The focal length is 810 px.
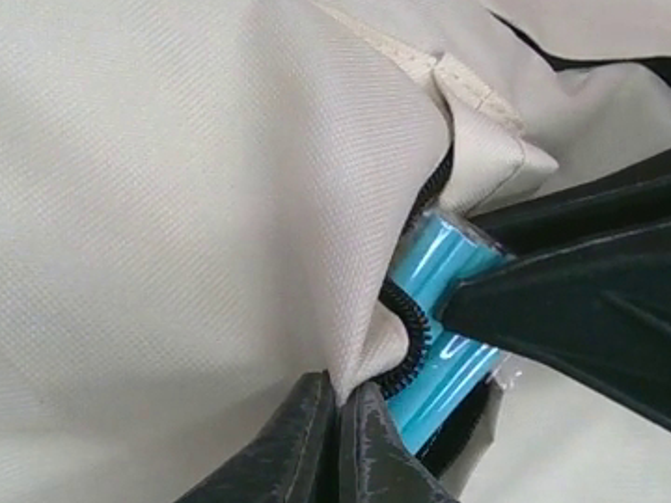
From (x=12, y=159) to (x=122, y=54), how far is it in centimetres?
3.1

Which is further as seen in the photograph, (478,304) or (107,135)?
(478,304)

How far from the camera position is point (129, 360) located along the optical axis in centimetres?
17.4

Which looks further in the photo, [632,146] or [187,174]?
[632,146]

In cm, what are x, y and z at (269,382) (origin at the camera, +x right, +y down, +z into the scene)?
(-1.4, 2.8, 17.4)

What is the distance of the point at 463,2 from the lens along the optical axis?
200 millimetres

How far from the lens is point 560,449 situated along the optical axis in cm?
27.8

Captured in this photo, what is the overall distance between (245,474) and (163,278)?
0.082m

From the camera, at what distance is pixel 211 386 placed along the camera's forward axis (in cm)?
17.5

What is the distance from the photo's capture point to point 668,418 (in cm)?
19.3

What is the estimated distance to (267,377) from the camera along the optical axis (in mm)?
174

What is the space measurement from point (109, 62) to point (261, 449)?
0.095 m

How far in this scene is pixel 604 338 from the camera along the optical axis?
18.9 cm

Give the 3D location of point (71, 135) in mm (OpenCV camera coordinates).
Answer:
(-53, -23, 164)

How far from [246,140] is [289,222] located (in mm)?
19

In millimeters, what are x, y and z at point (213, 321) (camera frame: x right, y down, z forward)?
(-26, 15, 173)

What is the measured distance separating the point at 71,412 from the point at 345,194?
0.079 metres

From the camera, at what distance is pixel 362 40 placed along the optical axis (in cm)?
17.1

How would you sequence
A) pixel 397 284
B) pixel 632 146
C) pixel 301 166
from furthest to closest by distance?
pixel 632 146, pixel 397 284, pixel 301 166

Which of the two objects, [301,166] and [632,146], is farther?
[632,146]

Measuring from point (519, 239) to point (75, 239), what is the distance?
0.101 m

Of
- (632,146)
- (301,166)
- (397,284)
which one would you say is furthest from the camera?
(632,146)

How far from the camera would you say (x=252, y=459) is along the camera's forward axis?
10.0 cm
